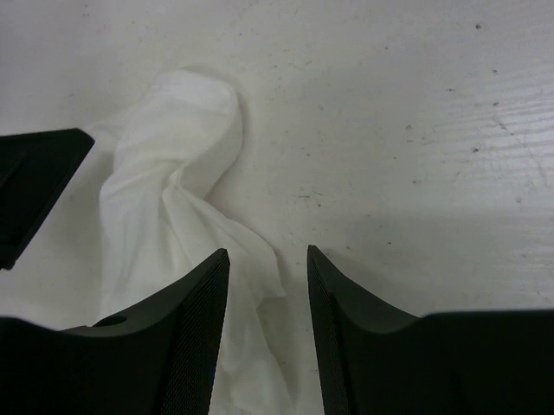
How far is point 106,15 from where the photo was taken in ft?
0.83

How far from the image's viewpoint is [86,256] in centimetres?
27.5

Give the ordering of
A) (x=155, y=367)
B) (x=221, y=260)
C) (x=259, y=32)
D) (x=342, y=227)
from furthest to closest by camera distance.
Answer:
(x=259, y=32)
(x=342, y=227)
(x=221, y=260)
(x=155, y=367)

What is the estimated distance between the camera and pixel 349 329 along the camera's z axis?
0.215 ft

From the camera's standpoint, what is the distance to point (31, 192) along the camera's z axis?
0.580 feet

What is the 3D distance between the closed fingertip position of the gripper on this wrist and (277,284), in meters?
0.03

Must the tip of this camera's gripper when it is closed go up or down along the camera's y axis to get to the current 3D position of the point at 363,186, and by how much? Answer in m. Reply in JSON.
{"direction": "up", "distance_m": 0.030}

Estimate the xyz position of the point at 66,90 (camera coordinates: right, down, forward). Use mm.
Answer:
(-182, -103, 288)

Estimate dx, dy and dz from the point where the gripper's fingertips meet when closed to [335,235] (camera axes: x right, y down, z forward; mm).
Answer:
(32, -7, 11)

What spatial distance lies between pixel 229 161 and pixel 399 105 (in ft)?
0.30

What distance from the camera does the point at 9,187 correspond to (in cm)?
17.2

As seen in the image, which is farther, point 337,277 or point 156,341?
point 337,277

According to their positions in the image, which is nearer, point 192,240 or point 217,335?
point 217,335

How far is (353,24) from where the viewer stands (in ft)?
0.51

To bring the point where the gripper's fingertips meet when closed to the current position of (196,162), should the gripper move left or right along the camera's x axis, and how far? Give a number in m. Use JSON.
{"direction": "left", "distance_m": 0.038}

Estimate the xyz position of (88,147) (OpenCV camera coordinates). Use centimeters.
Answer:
(-11.2, -3.7, 20.0)

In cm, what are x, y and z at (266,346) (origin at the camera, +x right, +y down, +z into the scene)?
(-0.6, 6.6, 16.4)

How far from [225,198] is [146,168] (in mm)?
46

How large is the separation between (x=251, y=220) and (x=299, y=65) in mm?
83

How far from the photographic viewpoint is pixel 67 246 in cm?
29.2

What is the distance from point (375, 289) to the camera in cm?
15.1

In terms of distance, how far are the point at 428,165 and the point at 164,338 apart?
11.9 centimetres

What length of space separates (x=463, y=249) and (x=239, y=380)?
0.379ft

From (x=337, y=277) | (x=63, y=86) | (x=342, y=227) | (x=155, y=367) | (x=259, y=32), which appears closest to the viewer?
(x=155, y=367)

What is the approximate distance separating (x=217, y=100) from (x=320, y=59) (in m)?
0.06

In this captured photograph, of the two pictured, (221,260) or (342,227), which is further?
(342,227)

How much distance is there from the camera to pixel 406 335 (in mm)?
39
